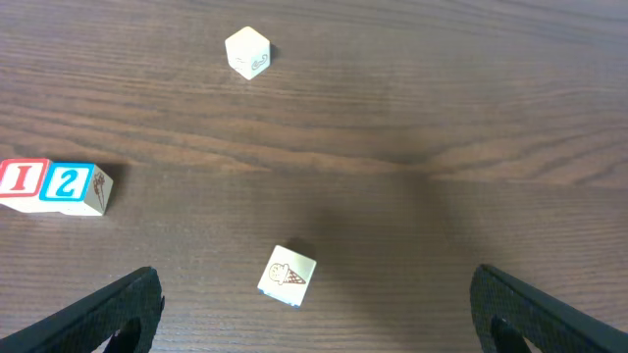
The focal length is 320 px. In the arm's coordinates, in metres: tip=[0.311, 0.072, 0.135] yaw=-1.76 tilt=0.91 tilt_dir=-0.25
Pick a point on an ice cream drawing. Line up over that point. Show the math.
Ice cream drawing: at (282, 275)
Going straight down, the gripper lands at: (294, 319)
Offset right in the image ≈ -0.010 m
Offset up in the image ≈ 0.025 m
Image right, in the arm's axes = (cos(yaw), sin(yaw)) = (cos(-1.76), sin(-1.76)) = (-0.188, -0.982)
Image up, in the arm's axes = (-sin(yaw), cos(yaw)) = (0.982, -0.188)
Move = offset right × image right + offset up × image up = -0.010 × (-0.188, -0.982) + 0.025 × (0.982, -0.188) = (0.026, 0.005) m
Goal = tip + move = (0.311, 0.072) + (0.026, 0.005) = (0.337, 0.077) m
Distance to move = √(0.026² + 0.005²) = 0.026 m
Lined up already (within 0.02 m)? 0.026 ≥ 0.02, so no
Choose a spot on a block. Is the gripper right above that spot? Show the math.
Block: at (247, 45)
Going straight down, the gripper lands at: (294, 319)
Offset right in the image ≈ -0.051 m
Offset up in the image ≈ 0.224 m
Image right, in the arm's axes = (cos(yaw), sin(yaw)) = (cos(-1.76), sin(-1.76)) = (-0.188, -0.982)
Image up, in the arm's axes = (-sin(yaw), cos(yaw)) = (0.982, -0.188)
Move = offset right × image right + offset up × image up = -0.051 × (-0.188, -0.982) + 0.224 × (0.982, -0.188) = (0.230, 0.008) m
Goal = tip + move = (0.311, 0.072) + (0.230, 0.008) = (0.541, 0.080) m
Distance to move = √(0.230² + 0.008²) = 0.230 m
Lined up (within 0.02 m)? 0.230 ≥ 0.02, so no
